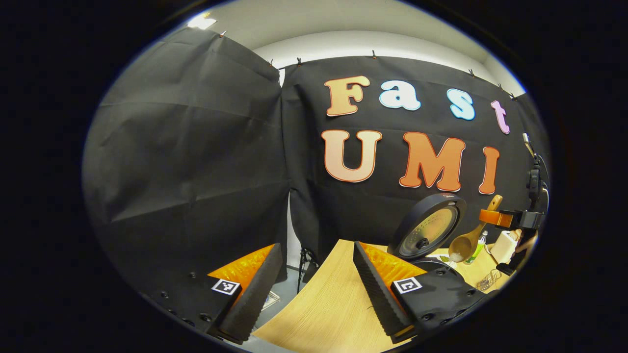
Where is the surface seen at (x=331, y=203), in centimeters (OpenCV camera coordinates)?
(10.6, 17.8, 96.6)

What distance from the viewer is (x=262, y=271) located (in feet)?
0.300

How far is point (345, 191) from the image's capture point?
2.935 ft

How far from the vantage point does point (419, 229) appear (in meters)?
0.317

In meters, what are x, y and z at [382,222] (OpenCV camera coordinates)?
(0.388, 0.283, 0.805)

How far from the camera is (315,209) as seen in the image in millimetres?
1089

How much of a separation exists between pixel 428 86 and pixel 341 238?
1251 millimetres

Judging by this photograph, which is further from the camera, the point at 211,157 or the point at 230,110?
the point at 230,110

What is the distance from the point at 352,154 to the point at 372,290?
805 millimetres

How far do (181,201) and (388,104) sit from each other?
1.077m

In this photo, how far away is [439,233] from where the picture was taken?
33.7 centimetres

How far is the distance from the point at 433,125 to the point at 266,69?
1.111 meters

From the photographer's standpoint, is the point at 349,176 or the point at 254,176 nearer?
the point at 254,176

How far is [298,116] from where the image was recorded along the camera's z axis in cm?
97.6

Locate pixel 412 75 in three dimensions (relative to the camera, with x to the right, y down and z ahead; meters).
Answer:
(0.598, -0.716, 0.606)

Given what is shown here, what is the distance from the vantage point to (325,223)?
1.057 metres

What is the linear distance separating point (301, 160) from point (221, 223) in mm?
667

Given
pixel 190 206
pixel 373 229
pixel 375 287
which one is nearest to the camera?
pixel 375 287

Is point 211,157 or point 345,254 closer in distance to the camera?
point 211,157

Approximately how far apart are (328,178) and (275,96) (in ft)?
2.401

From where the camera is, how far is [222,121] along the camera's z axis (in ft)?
1.797

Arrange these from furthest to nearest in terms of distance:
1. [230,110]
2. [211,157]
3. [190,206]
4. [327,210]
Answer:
[327,210], [230,110], [211,157], [190,206]

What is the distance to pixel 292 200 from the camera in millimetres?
1057
